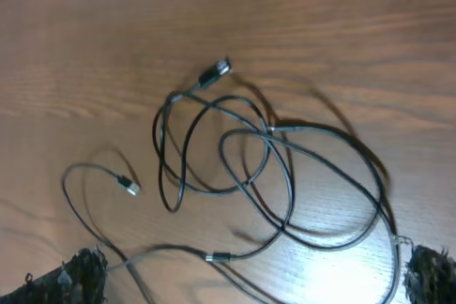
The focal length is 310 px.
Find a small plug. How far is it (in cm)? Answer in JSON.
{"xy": [127, 183], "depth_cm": 40.9}
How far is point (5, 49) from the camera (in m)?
0.570
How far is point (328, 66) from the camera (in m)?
0.273
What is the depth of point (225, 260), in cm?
32.3
